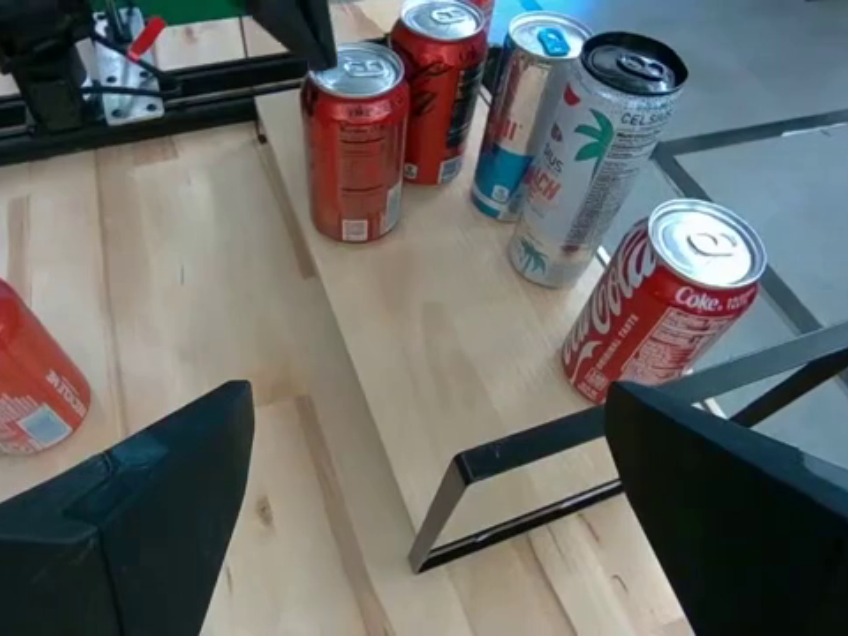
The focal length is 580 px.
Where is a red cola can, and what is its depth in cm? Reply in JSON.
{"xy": [355, 94], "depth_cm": 31.3}
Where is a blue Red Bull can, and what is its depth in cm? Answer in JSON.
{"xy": [545, 37], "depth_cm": 33.3}
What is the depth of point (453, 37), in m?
0.348
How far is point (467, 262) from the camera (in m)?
0.406
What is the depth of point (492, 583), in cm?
32.9
